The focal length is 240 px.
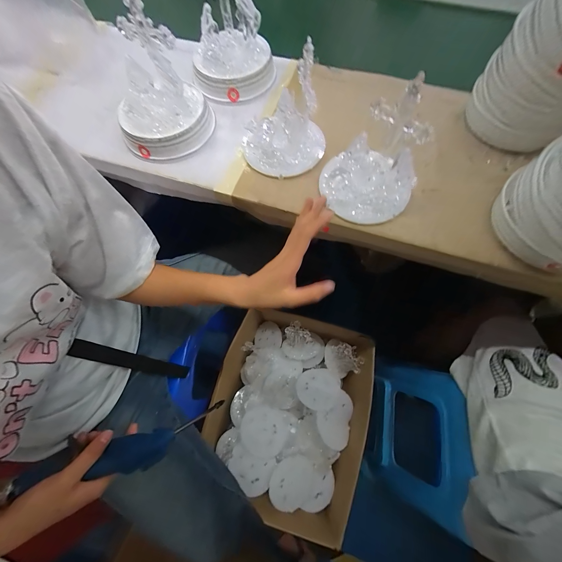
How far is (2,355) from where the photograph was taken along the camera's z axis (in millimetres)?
233

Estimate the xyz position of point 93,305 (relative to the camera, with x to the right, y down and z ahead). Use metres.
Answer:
(-0.305, 0.040, 0.394)

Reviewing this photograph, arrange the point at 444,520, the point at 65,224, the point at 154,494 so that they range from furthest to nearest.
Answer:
the point at 444,520, the point at 154,494, the point at 65,224

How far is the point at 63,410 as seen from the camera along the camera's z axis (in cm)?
36.3

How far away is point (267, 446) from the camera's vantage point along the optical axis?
669 millimetres

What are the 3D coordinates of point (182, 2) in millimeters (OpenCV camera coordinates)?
(-279, -789, 684)

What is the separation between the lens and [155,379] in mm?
488

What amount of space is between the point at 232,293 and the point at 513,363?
0.53 meters

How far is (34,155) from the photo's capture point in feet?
0.64

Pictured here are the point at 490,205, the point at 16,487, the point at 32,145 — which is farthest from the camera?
the point at 490,205

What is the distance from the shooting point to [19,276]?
0.658 ft

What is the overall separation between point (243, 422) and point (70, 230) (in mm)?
645

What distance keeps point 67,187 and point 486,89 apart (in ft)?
1.82

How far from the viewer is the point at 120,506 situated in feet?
1.42

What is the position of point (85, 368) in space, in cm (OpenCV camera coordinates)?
(-29.5, 13.2, 36.4)

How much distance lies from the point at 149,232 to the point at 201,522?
21.22 inches

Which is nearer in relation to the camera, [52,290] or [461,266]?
[52,290]

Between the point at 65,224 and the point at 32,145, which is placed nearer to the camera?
the point at 32,145

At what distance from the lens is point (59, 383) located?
0.34 m

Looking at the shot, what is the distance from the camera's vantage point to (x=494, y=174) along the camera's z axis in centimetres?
36.0

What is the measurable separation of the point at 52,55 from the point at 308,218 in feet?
1.97

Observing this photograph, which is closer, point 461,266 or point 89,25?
point 461,266

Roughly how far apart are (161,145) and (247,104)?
0.596 feet
